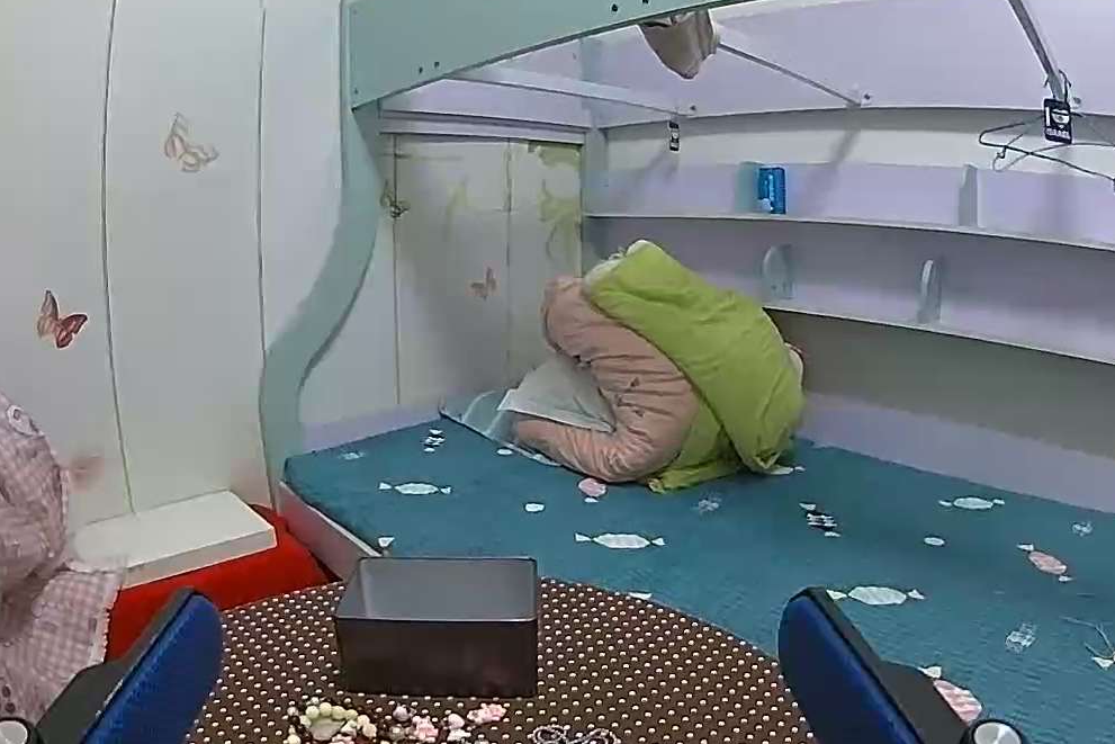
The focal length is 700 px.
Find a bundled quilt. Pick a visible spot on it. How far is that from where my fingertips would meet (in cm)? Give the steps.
Where the fingertips would meet: pixel (505, 590), depth ≈ 12.9 cm
Bundled quilt: pixel (691, 369), depth ≈ 152.4 cm
Forward = object depth - fingertip depth = 152.4 - 12.9 = 139.5 cm
Right of the fingertips ≈ 42.8 cm
Down from the fingertips ≈ -10.2 cm
Total distance = sqrt(forward^2 + right^2 + down^2) = sqrt(139.5^2 + 42.8^2 + (-10.2)^2) = 146.3 cm
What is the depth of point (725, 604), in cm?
107.1
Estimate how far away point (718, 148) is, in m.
1.89
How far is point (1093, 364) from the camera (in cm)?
115.5
